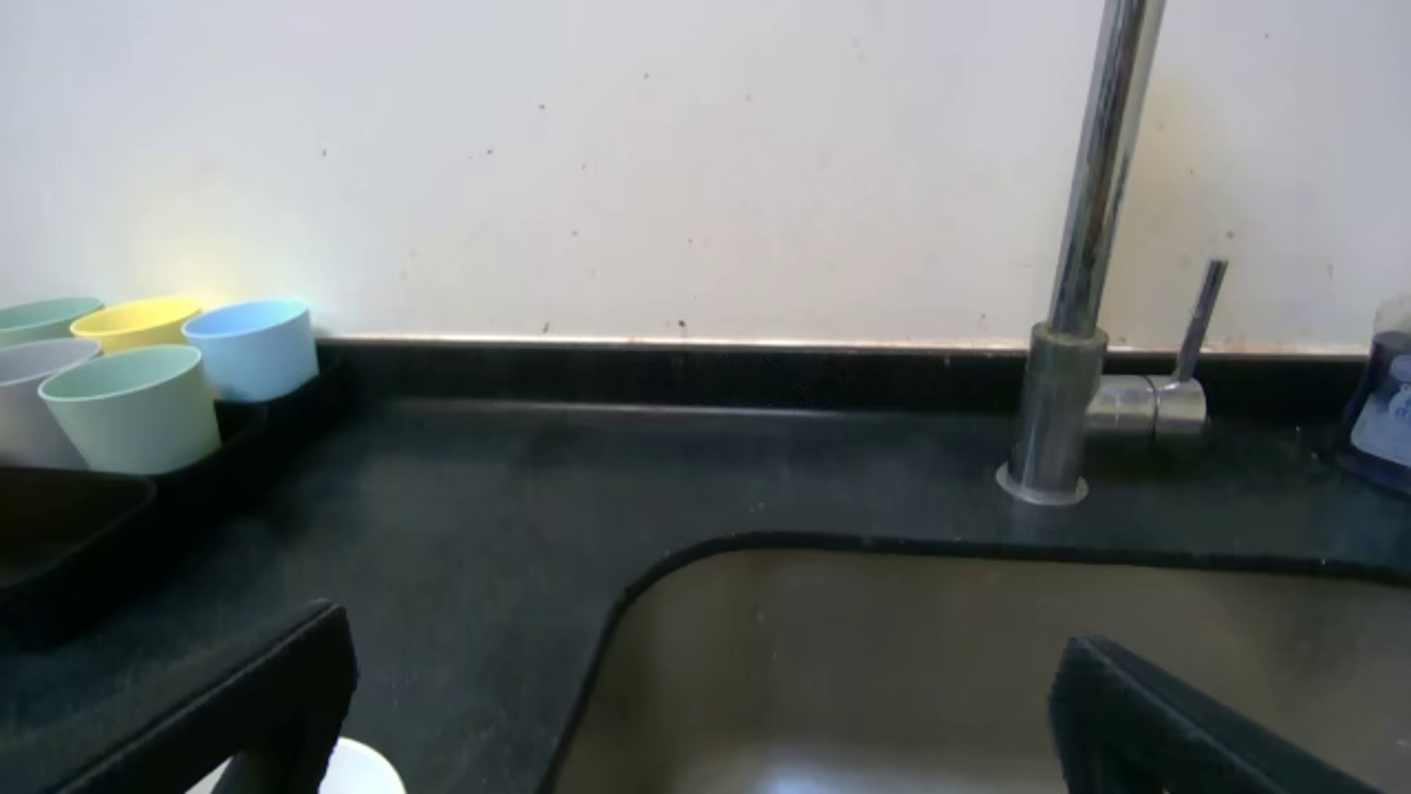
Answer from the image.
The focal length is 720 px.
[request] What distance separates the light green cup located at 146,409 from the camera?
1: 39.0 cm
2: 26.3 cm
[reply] 1
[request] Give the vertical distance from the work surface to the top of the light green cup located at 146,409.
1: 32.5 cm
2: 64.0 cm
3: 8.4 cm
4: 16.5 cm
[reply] 3
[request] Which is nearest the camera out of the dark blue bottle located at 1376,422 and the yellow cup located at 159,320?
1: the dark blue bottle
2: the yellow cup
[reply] 1
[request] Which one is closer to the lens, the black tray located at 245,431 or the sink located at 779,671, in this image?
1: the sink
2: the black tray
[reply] 1
